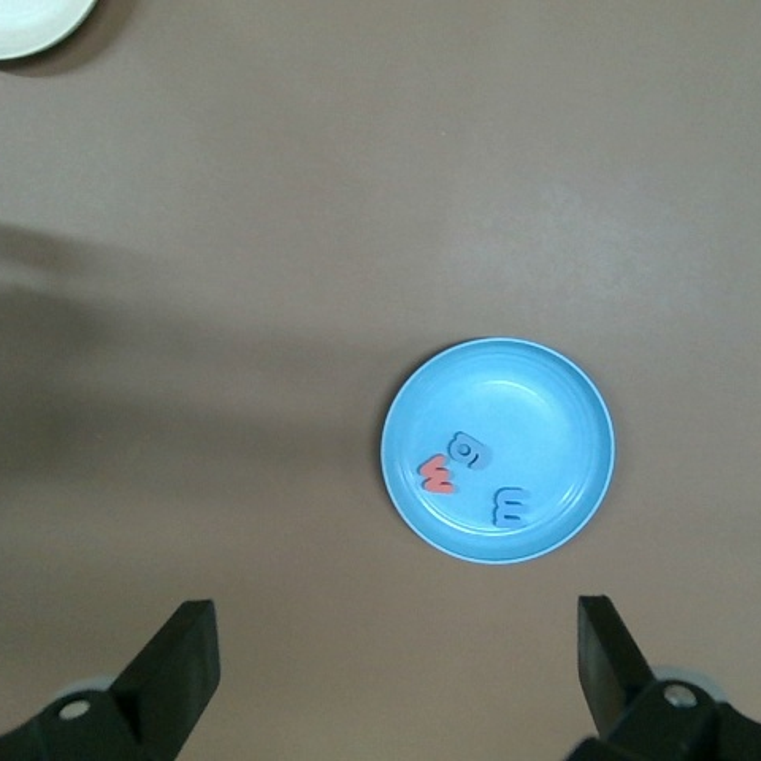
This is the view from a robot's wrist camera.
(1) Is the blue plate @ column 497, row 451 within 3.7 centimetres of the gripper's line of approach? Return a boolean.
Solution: False
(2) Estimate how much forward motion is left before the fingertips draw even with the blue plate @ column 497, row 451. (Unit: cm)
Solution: Approximately 37.2 centimetres.
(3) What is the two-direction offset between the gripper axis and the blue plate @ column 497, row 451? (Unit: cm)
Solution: Right by 6.5 centimetres; down by 4.3 centimetres.
